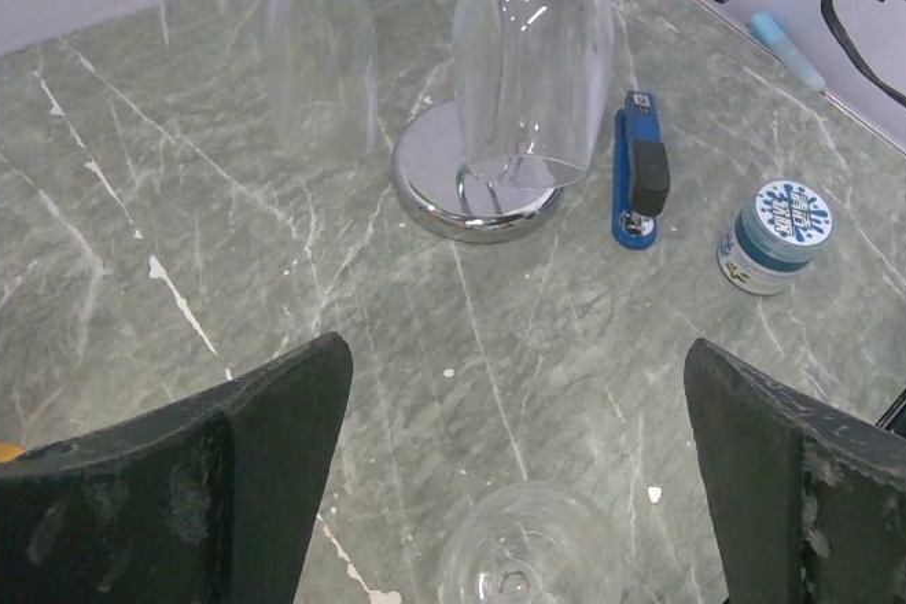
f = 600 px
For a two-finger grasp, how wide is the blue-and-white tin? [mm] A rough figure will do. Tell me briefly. The blue-and-white tin: about 60 mm.
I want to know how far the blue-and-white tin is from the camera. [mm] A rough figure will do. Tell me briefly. It's 424 mm away.
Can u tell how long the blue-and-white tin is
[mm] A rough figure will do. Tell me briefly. Roughly 90 mm.
